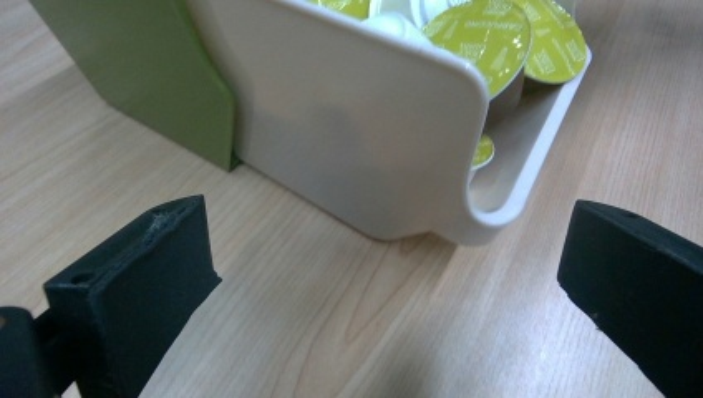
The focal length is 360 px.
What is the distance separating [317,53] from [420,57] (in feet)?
0.111

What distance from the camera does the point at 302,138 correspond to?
5.76 inches

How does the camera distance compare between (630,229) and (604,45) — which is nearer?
(630,229)

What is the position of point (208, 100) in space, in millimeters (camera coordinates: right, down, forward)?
(-63, -44, 158)

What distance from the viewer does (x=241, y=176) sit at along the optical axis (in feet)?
0.687

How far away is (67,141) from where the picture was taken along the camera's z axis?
22.8cm

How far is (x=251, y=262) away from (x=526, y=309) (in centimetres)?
13.1

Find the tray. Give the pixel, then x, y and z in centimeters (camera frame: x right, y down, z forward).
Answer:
[349,125], at (-0.1, -2.5, 12.2)

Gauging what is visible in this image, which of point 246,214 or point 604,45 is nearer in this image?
point 246,214

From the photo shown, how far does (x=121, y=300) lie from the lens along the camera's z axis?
6.0cm

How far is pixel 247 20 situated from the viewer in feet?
0.366

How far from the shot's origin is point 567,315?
0.160 m

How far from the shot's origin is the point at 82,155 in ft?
0.725

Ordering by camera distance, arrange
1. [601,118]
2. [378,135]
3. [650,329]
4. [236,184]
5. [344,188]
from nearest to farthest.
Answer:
1. [650,329]
2. [378,135]
3. [344,188]
4. [236,184]
5. [601,118]

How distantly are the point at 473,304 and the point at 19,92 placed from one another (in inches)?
13.10

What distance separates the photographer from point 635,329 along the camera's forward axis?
0.213ft

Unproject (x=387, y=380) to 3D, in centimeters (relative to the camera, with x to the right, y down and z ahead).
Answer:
(1.5, 7.5, 14.8)

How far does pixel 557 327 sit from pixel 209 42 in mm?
186
